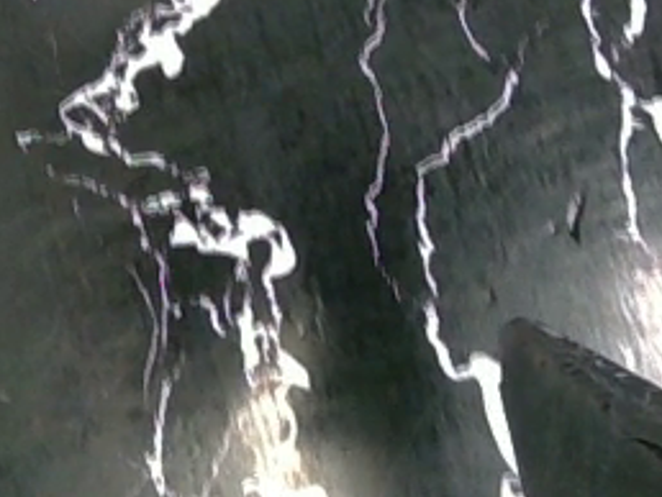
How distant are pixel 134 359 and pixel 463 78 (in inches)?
4.20

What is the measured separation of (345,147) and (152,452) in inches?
3.54

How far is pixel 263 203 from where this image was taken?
247 mm

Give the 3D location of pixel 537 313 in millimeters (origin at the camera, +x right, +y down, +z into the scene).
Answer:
(48, 15, 242)

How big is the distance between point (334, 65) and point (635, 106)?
0.071m

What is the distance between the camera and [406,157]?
24.4 centimetres

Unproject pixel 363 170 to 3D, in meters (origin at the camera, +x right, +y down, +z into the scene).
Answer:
(0.007, -0.019, 0.245)

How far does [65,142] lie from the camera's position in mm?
251

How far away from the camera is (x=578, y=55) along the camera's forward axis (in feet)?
0.789

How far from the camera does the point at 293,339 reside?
0.809 ft

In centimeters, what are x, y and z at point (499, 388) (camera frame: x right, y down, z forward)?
(3.9, 3.3, 24.3)

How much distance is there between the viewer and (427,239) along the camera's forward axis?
244mm

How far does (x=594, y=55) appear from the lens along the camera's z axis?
24.0 centimetres

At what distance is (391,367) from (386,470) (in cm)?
2.5

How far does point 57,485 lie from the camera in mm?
252

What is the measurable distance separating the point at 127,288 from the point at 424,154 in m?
0.081

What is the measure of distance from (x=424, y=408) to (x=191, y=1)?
11.6 cm

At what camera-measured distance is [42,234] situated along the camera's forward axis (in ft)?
0.824
